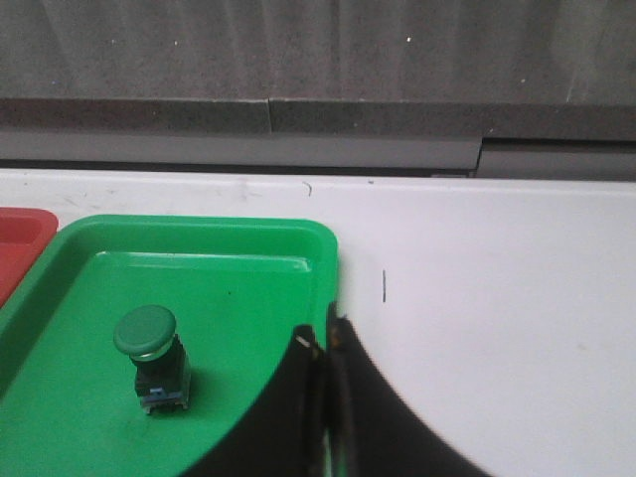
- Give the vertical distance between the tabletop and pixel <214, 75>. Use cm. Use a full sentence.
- Measured up from the tabletop, pixel <214, 75> is at 9.7 centimetres.
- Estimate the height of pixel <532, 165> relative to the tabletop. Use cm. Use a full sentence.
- Pixel <532, 165> is 1.5 centimetres above the tabletop.
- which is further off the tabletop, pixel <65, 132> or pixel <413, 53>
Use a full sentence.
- The one that's higher is pixel <413, 53>.
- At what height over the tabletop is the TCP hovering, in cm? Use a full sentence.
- The fingertips are 22.0 centimetres off the tabletop.
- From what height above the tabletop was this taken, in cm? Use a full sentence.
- The lens's height over the tabletop is 31.9 centimetres.
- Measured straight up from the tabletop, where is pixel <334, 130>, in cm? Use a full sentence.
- Measured up from the tabletop, pixel <334, 130> is at 6.2 centimetres.
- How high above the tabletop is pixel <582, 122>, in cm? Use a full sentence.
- Measured up from the tabletop, pixel <582, 122> is at 7.4 centimetres.
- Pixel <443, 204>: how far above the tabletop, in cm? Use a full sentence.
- Pixel <443, 204> is 0.0 centimetres above the tabletop.
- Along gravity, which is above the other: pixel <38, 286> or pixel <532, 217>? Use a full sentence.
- Of pixel <38, 286> and pixel <532, 217>, pixel <38, 286> is higher.
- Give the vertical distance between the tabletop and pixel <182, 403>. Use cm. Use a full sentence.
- Pixel <182, 403> is 1.7 centimetres above the tabletop.
